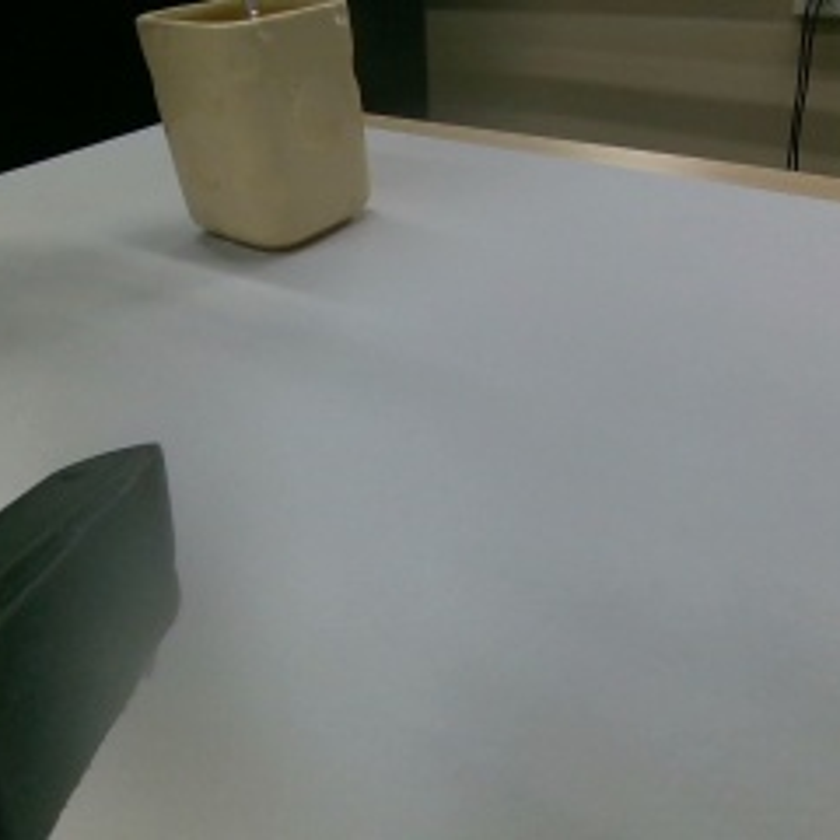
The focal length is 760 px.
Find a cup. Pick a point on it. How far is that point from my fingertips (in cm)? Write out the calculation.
Where the fingertips would meet: pixel (531, 463), depth ≈ 11.2 cm
Cup: pixel (246, 64), depth ≈ 33.7 cm
Forward = object depth - fingertip depth = 33.7 - 11.2 = 22.5 cm
Right of the fingertips ≈ -10.9 cm
Down from the fingertips ≈ -16.4 cm
Total distance = √(forward² + right² + down²) = √(22.5² + (-10.9)² + (-16.4)²) = 29.9 cm
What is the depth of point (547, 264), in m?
0.360
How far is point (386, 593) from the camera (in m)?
0.202
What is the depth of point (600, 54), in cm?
147.1
